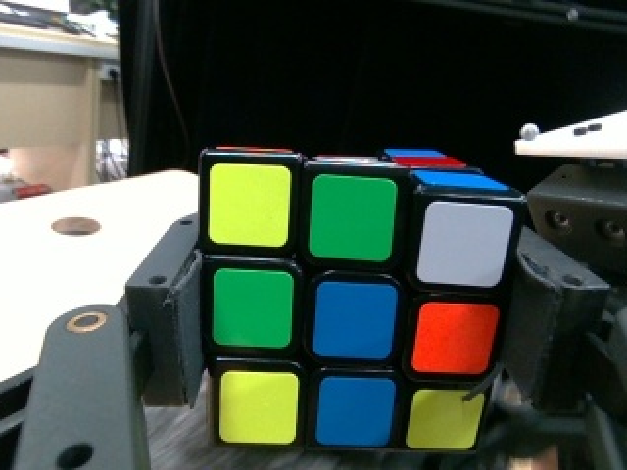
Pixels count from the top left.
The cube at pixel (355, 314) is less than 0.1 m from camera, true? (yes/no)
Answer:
Yes.
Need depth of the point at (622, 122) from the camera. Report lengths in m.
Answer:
0.135
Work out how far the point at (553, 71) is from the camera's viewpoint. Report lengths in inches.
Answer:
40.1
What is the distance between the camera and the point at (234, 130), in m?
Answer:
1.439
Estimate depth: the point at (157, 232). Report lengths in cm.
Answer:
46.1
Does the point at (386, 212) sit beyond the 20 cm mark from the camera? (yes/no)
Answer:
No.
